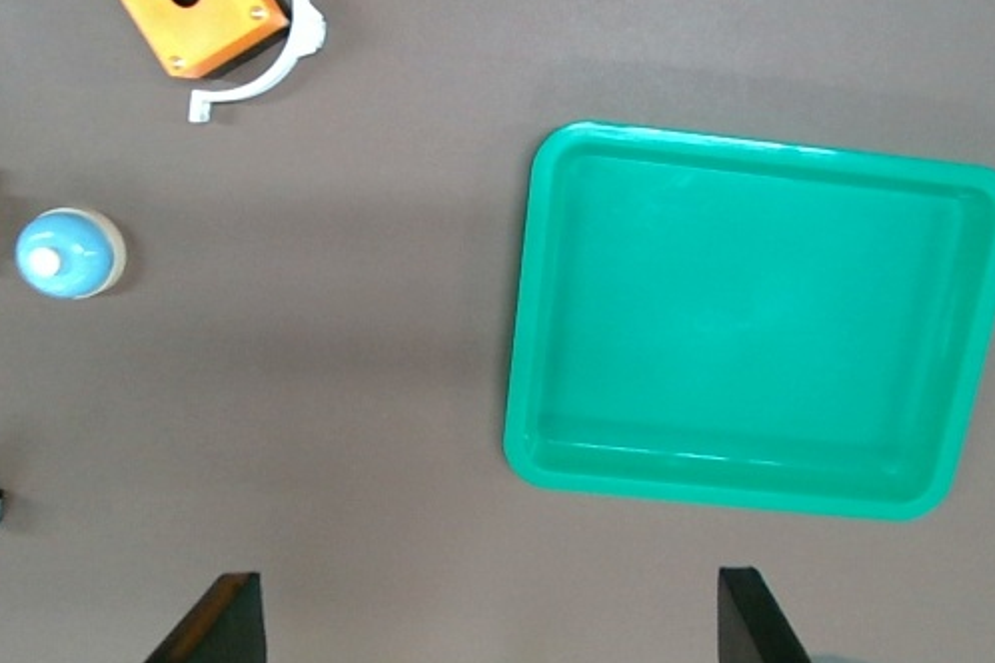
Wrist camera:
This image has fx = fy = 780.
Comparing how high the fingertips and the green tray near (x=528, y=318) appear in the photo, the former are lower.
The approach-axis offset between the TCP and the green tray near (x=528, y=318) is 370 millimetres.
